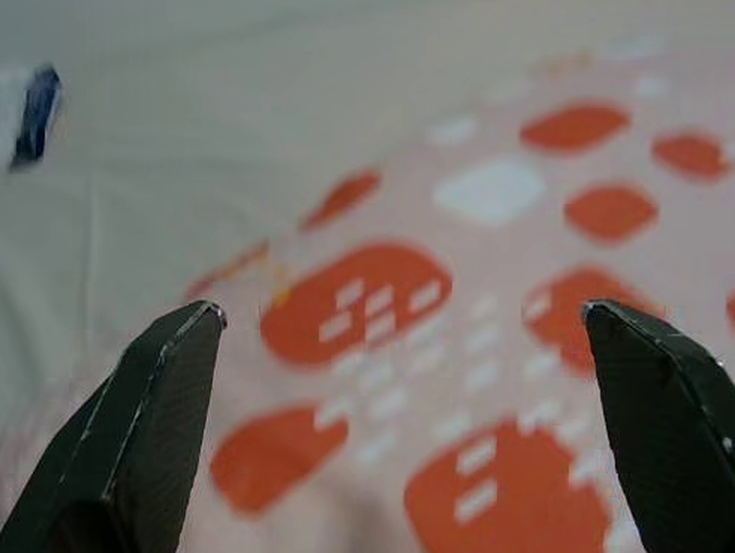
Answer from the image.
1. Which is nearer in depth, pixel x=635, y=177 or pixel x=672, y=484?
pixel x=672, y=484
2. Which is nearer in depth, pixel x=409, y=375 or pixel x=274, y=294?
pixel x=409, y=375
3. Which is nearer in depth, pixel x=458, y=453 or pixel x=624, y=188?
pixel x=458, y=453
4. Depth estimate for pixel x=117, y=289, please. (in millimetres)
544
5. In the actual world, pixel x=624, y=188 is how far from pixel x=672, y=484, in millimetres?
268
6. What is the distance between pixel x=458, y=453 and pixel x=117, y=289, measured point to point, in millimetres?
408
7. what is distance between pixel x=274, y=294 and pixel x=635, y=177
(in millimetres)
201
